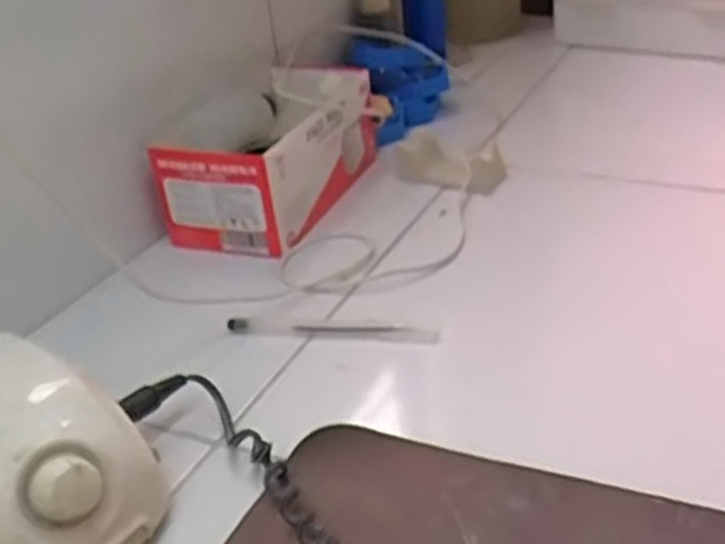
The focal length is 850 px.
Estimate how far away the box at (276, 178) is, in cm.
73.3
